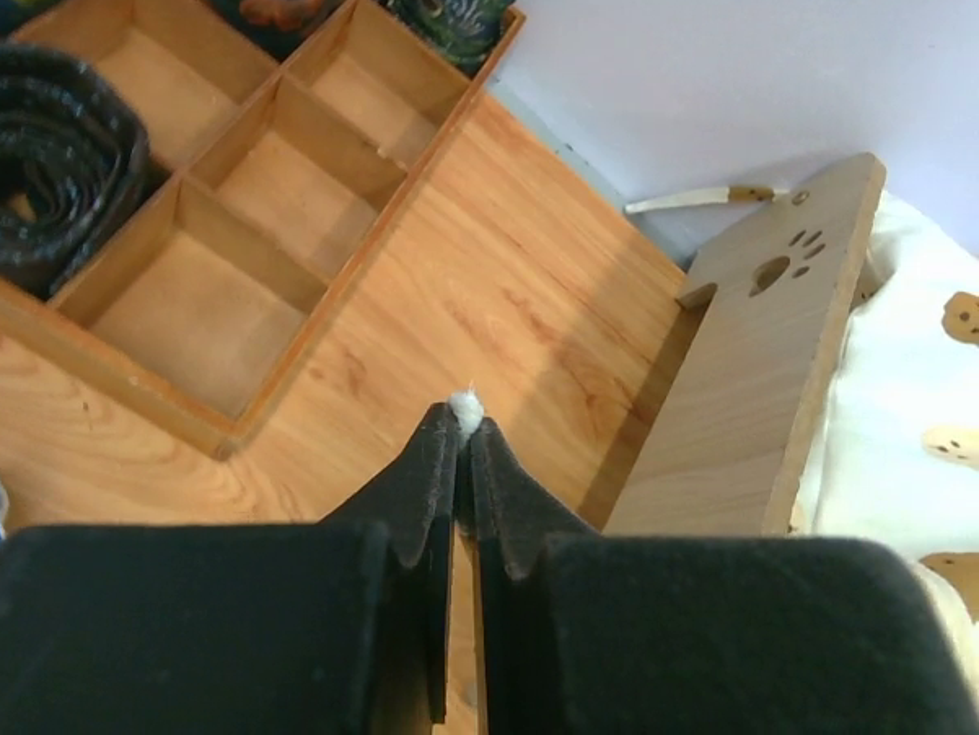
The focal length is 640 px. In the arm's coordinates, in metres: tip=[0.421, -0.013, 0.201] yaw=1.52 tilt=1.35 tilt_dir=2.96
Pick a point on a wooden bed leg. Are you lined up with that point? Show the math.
Wooden bed leg: pixel (715, 473)
Going straight down, the gripper lands at: (274, 533)
Gap right in the image ≈ 0.166 m
Gap up in the image ≈ 0.026 m
Image right, in the arm's axes = (cos(yaw), sin(yaw)) = (cos(1.52), sin(1.52)) = (0.051, 0.999)
Image up, in the arm's axes = (-sin(yaw), cos(yaw)) = (-0.999, 0.051)
Move = gap right · image right + gap up · image up = 0.166 · (0.051, 0.999) + 0.026 · (-0.999, 0.051) = (-0.018, 0.167) m
New position = tip + move = (0.421, -0.013) + (-0.018, 0.167) = (0.403, 0.154) m
Length of the move = √((-0.018)² + 0.167²) = 0.168 m
Lined up (within 0.02 m)? 0.168 ≥ 0.02, so no
